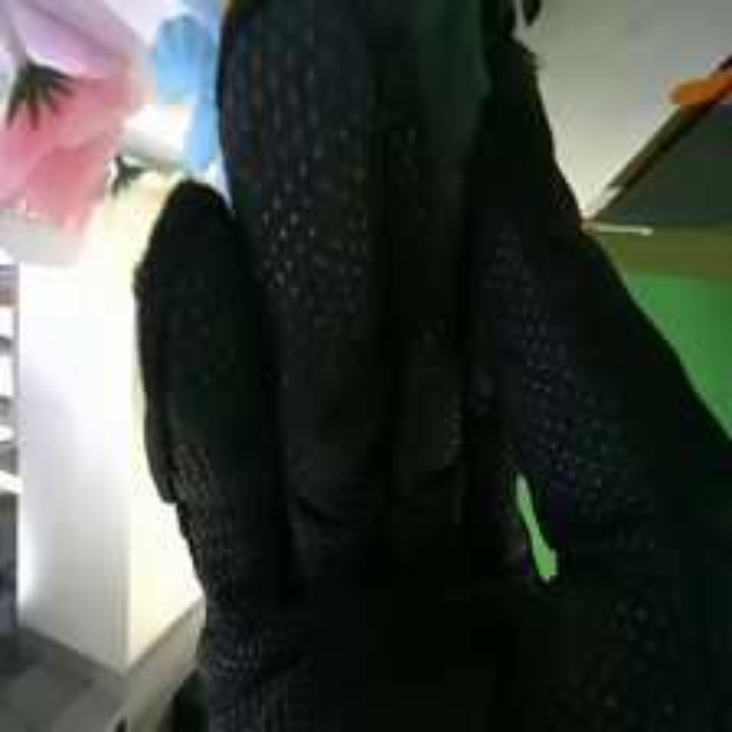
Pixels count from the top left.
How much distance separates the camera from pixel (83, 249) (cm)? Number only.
266.0
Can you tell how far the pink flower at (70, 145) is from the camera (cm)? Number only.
10.5
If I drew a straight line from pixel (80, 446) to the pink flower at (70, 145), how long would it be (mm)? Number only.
3355
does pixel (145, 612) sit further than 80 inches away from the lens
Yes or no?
Yes
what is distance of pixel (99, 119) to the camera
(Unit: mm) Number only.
110
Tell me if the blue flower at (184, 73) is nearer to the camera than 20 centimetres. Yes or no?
Yes
